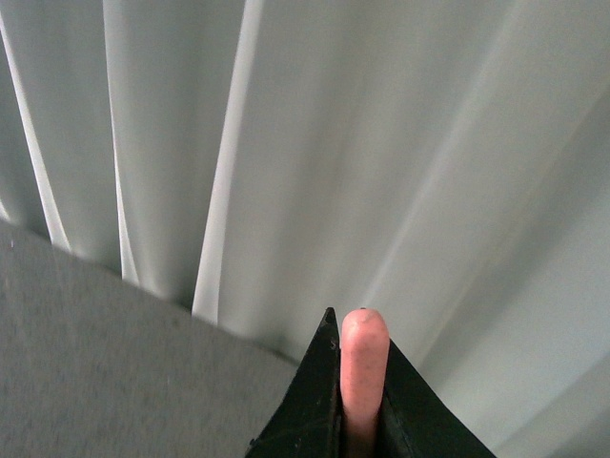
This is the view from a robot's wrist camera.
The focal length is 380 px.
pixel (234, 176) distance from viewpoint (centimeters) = 37.2
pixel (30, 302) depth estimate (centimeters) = 49.2
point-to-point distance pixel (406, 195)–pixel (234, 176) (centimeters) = 16.6
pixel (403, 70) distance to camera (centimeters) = 30.6
